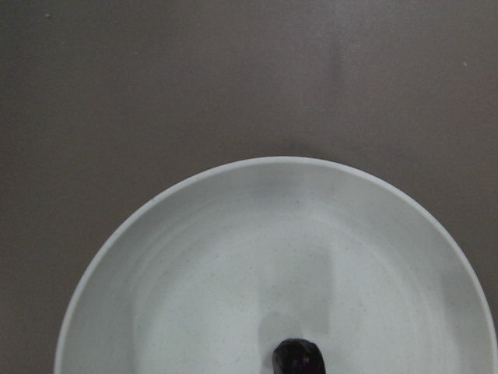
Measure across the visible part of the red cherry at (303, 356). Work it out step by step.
Real span ~ 2.4 cm
Opposite edges: (272, 356), (322, 356)
Span in pixels = 322 - 272 = 50 px
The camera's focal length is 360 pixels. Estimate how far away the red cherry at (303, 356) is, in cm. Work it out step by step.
Distance = focal length * real span / span in pixels = 360 * 2.4 / 50 = 17.3 cm
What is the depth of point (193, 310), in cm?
18.2
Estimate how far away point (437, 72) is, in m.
0.200
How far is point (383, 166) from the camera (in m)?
0.196
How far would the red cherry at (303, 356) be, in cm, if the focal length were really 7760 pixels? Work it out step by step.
Distance = focal length * real span / span in pixels = 7760 * 2.4 / 50 = 372.5 cm
